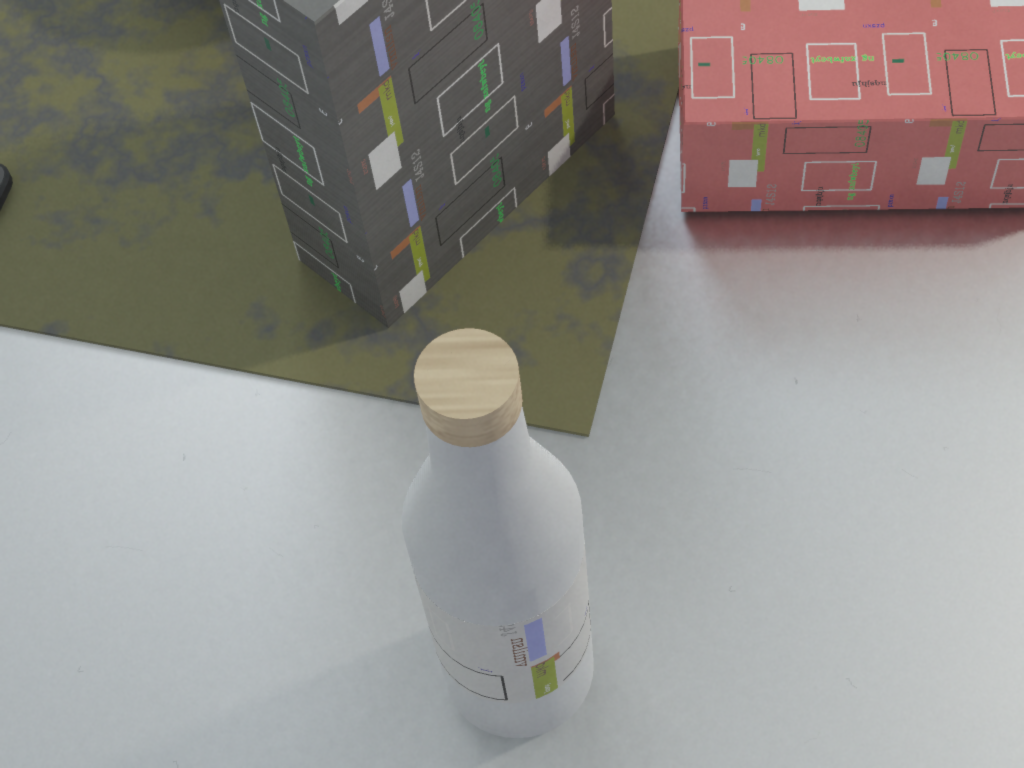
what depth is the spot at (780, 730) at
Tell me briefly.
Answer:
Depth: 682 millimeters.
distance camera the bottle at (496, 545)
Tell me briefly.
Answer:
Estimated at 553 millimeters.
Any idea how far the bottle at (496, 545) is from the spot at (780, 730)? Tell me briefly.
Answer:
Straight line: 188 millimeters.
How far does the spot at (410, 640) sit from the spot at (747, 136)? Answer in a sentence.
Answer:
I'd say 257 millimeters.
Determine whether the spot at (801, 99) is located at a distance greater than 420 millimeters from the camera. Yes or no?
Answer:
Yes.
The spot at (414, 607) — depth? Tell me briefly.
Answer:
Around 719 millimeters.
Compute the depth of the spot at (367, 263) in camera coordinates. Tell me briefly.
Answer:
Roughly 743 millimeters from the viewpoint.
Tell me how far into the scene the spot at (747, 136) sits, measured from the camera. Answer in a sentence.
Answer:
It's 755 millimeters away.
